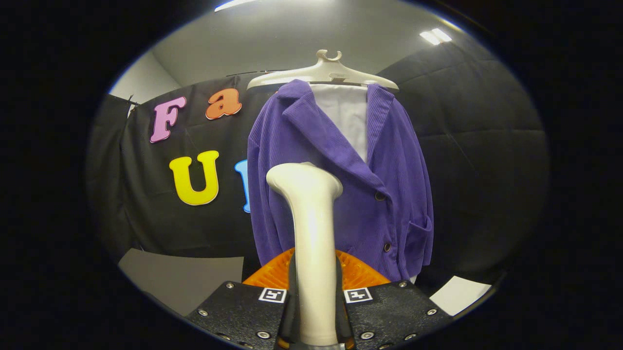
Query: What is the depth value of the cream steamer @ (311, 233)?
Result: 11.5 centimetres
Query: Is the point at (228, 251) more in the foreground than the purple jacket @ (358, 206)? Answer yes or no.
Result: no
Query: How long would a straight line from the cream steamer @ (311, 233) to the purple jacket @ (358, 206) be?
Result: 15.7 centimetres
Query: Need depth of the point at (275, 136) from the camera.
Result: 22.6 centimetres
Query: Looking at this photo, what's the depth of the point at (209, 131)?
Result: 69.4 centimetres
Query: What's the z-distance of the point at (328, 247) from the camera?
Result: 11.0 centimetres
